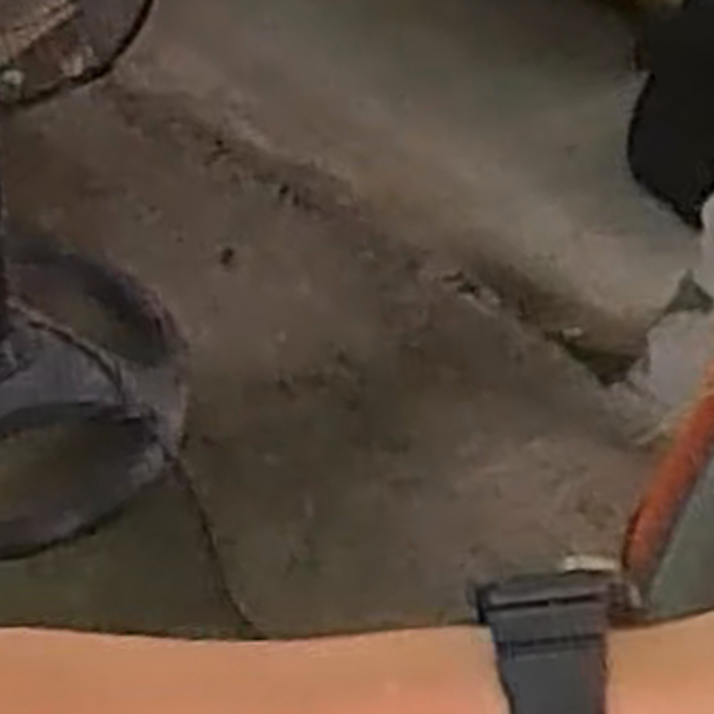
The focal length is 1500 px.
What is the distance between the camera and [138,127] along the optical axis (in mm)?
1807

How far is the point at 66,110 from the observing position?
179.1 centimetres

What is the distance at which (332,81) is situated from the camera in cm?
192.4

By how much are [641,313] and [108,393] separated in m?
0.605

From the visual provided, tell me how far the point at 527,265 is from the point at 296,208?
10.88 inches

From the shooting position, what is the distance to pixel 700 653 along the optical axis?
354mm

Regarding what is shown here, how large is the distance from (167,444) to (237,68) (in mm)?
608

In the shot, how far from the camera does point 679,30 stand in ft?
6.184

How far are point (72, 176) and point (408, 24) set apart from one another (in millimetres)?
510

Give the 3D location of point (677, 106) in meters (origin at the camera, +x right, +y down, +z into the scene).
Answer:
(0.394, -0.311, 1.885)

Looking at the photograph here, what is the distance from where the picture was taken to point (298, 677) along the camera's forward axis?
1.210 ft

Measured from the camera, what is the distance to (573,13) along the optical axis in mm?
1990

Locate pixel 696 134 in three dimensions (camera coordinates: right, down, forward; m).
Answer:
(0.411, -0.273, 1.859)

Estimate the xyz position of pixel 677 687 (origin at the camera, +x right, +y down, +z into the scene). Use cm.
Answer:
(7.2, 7.5, 35.2)

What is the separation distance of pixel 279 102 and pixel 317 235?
0.237 m

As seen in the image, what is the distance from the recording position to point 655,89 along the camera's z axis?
1904mm

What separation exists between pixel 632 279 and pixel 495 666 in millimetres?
1426

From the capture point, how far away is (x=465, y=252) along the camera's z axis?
5.838 feet
